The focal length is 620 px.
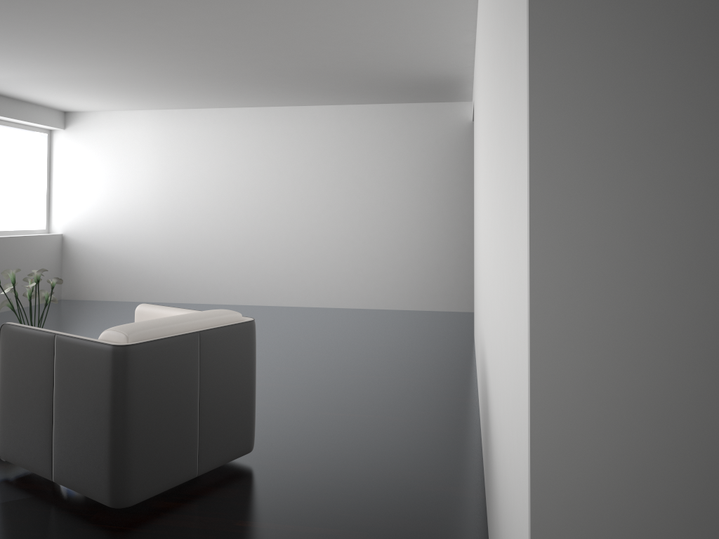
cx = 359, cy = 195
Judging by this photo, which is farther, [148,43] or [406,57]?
[406,57]

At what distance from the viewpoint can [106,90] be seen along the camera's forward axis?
6778mm

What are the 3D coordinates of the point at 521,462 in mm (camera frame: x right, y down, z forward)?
(240, 395, 915)

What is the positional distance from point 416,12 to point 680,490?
3692mm

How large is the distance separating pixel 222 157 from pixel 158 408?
569cm

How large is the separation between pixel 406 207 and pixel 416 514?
5207 millimetres

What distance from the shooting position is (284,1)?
392 cm

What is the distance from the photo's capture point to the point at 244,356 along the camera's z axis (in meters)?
2.83

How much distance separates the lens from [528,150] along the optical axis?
824 millimetres

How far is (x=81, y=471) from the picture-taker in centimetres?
242

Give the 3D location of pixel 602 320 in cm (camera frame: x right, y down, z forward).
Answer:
(32, 16, 80)

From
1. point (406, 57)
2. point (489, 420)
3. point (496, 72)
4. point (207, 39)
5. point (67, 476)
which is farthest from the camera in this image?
point (406, 57)

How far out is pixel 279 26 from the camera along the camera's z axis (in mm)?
4434

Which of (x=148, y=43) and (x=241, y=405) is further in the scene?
(x=148, y=43)

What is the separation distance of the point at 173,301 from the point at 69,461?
18.4ft

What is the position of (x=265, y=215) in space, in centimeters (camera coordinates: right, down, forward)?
(-119, 26, 776)

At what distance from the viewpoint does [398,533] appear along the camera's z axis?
225 centimetres

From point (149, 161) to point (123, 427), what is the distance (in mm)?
6164

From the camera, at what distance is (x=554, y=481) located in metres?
0.81

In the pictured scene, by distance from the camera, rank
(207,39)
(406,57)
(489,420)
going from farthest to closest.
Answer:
(406,57)
(207,39)
(489,420)

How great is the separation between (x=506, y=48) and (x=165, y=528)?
2.10 metres

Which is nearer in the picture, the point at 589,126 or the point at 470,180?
the point at 589,126

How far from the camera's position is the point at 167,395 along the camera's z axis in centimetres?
247
